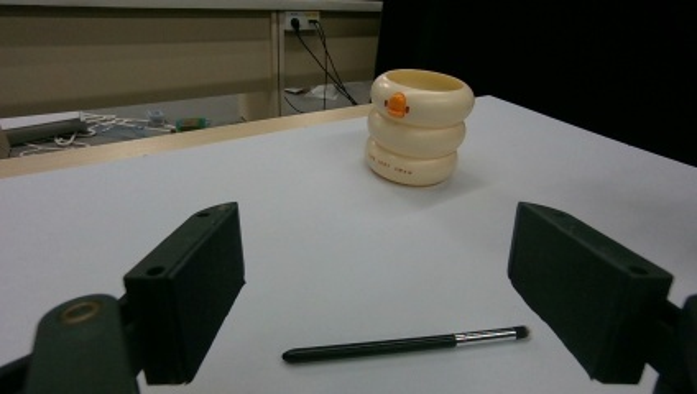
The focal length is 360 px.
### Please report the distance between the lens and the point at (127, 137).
1.874 metres.

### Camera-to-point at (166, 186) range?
0.340 metres.

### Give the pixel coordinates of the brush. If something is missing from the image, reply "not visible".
(403, 343)

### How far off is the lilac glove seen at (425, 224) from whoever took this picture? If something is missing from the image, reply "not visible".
not visible

